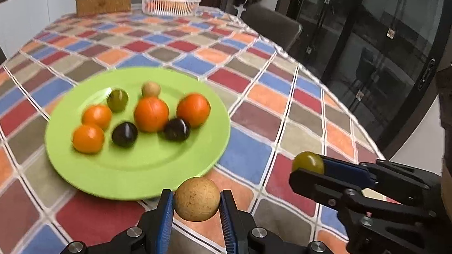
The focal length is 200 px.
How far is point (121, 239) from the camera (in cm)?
7.4
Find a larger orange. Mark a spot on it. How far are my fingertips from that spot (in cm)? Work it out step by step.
Where the fingertips would meet: pixel (196, 197), depth: about 13.1 cm
Larger orange: pixel (150, 113), depth: about 20.1 cm
Forward = object depth - fingertip depth = 20.1 - 13.1 = 7.0 cm
Right of the fingertips: about -4.7 cm
Down from the fingertips: about -6.8 cm
Distance = sqrt(forward^2 + right^2 + down^2) = sqrt(7.0^2 + (-4.7)^2 + (-6.8)^2) = 10.8 cm
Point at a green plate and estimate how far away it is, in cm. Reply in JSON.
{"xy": [136, 172], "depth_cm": 17.4}
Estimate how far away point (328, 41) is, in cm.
112.4
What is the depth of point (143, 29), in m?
0.496
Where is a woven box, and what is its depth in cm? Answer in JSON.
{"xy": [113, 2], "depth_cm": 63.1}
